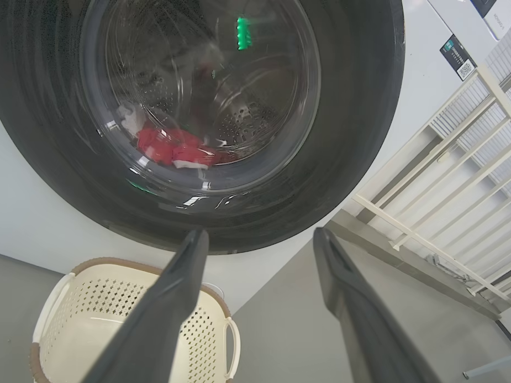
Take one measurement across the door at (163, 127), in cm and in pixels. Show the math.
Actual size ≈ 48.5 cm
Opposite edges: (4, 127), (389, 127)
Size in pixels = 389 - 4 = 385 px
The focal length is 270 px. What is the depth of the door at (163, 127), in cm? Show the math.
Depth = focal length × actual size / size in pixels = 270 × 48.5 / 385 = 34.0 cm
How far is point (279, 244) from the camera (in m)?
0.526
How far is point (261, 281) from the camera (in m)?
0.586
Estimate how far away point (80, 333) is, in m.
0.486
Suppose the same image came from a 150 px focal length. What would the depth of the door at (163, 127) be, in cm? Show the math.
Depth = focal length × actual size / size in pixels = 150 × 48.5 / 385 = 18.9 cm
